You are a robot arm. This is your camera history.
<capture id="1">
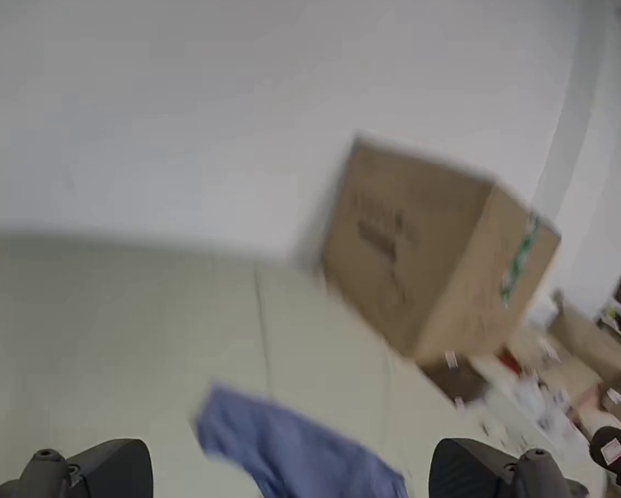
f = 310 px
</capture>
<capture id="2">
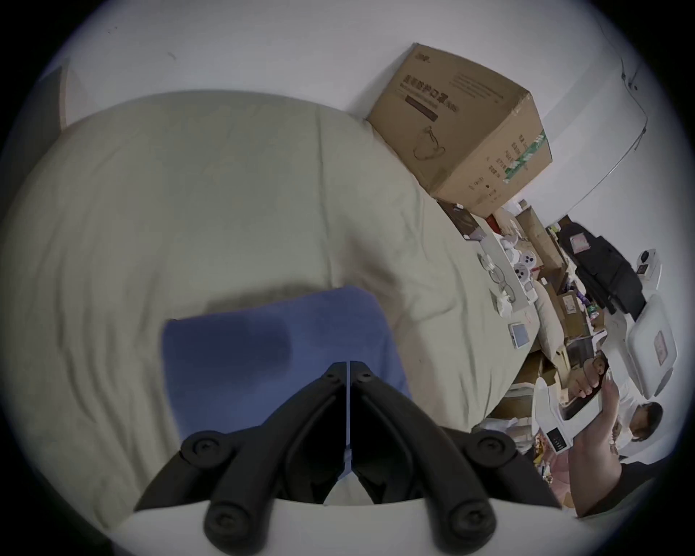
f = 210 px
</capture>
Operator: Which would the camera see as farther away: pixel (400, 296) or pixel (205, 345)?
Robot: pixel (400, 296)
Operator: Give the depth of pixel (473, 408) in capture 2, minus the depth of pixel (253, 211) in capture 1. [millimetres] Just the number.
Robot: -815
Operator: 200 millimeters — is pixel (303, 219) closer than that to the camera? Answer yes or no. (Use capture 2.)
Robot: no
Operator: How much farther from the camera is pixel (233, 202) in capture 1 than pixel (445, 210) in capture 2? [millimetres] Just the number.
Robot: 439
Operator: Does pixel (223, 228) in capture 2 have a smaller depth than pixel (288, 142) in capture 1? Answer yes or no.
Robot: yes
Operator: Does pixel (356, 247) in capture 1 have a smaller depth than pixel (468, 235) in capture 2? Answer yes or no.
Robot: no
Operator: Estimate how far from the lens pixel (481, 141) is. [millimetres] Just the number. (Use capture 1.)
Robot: 1387
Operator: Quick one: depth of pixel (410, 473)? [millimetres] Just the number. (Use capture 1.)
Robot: 424
